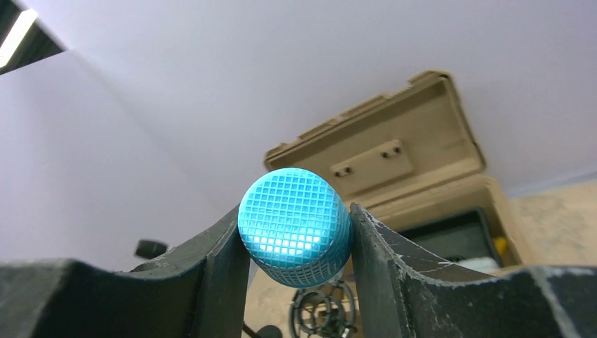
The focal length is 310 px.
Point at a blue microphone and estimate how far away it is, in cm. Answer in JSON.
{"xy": [295, 225], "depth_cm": 10.8}
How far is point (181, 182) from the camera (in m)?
1.059
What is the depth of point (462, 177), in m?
0.640
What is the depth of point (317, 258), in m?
0.105
